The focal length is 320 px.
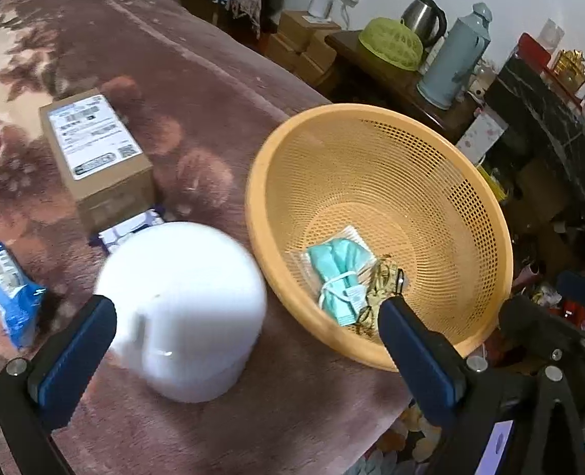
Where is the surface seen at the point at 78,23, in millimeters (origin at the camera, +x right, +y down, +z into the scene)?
(-432, -440, 429)

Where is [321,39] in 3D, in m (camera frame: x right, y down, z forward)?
(0.153, -0.868, 1.202)

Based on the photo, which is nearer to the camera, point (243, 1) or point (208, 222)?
point (208, 222)

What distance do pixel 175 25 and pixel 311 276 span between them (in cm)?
56.4

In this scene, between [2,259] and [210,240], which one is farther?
[2,259]

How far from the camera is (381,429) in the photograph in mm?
286

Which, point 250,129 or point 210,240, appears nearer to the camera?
point 210,240

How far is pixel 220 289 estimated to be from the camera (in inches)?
6.58

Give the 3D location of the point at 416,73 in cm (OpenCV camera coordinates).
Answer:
(45.5, -55.7, 94.5)

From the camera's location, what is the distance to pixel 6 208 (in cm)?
26.2

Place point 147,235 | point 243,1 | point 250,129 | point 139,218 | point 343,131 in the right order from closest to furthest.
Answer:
point 147,235 → point 139,218 → point 343,131 → point 250,129 → point 243,1

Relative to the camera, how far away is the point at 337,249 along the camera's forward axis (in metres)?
0.300

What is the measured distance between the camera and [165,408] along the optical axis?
23.6 cm

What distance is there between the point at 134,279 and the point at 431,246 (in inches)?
13.34

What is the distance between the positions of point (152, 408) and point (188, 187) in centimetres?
24.7

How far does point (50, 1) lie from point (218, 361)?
0.945m

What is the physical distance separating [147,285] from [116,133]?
0.705ft

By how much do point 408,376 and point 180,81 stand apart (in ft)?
1.573

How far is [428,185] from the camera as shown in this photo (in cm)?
36.6

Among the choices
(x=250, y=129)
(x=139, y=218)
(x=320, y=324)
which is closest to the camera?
(x=320, y=324)

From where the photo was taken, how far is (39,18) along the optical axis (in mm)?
413

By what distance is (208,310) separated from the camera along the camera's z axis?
15.9cm

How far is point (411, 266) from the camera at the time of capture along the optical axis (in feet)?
1.201
